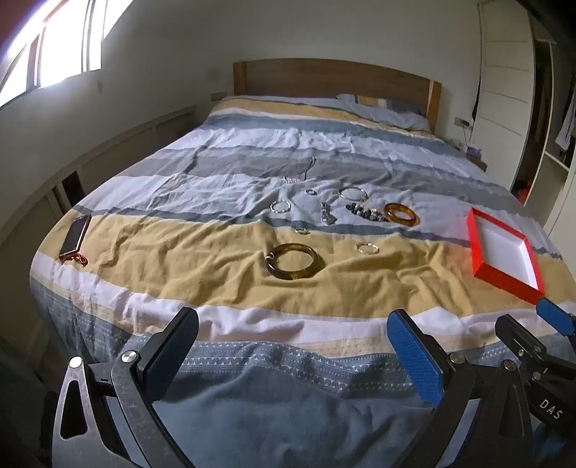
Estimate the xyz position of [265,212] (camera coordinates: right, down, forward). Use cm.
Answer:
(-5.2, -6.3, 41.8)

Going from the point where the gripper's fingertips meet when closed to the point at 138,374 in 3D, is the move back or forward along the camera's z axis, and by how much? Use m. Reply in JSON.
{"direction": "back", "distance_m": 0.076}

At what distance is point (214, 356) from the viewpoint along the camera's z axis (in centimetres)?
20.4

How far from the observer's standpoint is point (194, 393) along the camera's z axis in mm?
172

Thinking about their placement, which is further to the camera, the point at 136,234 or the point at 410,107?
the point at 410,107

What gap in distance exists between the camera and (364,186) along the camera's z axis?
523 millimetres

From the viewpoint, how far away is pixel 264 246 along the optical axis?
13.52 inches

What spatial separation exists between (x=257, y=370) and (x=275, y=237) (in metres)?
0.226

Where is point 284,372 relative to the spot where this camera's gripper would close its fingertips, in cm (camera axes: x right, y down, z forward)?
(-0.8, 8.3, 5.2)

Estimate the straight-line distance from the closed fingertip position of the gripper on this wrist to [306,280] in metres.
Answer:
0.156

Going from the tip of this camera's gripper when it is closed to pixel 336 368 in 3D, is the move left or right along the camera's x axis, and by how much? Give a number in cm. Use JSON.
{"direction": "right", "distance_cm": 4.4}

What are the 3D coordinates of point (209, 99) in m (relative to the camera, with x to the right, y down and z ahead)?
(-0.814, -1.430, 1.716)

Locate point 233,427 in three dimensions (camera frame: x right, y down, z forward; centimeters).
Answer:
(-5.1, 15.9, 14.0)

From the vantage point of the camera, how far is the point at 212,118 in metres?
1.212

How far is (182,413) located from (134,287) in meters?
0.216

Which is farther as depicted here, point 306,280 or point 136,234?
point 136,234

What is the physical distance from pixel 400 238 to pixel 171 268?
39.1cm

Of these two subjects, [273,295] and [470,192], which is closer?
[273,295]

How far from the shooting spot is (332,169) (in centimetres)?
59.1

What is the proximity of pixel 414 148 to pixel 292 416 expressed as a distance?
113.8 cm

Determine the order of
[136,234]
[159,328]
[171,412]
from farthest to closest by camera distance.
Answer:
1. [136,234]
2. [159,328]
3. [171,412]

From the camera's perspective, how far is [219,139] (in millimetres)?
832

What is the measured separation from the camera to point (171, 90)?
133.2cm

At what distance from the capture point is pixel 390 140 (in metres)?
0.963

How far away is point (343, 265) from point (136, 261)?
0.343 m

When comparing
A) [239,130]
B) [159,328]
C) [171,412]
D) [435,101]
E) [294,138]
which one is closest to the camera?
[171,412]

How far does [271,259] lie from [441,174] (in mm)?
716
